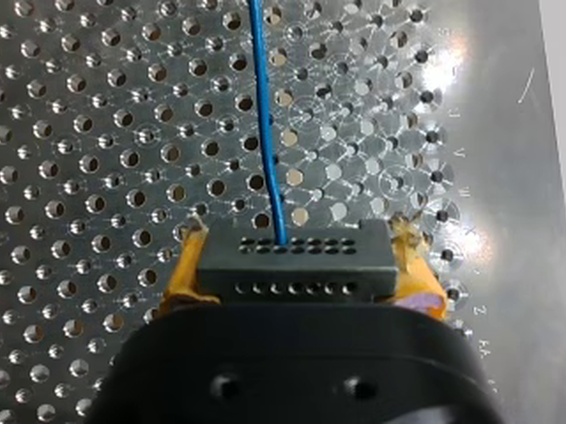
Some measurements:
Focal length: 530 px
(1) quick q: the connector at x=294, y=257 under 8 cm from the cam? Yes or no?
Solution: no
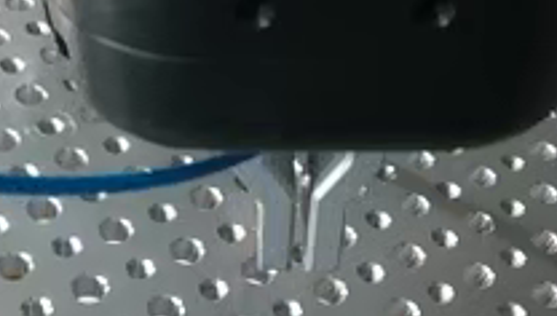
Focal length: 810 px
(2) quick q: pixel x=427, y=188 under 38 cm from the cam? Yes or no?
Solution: yes
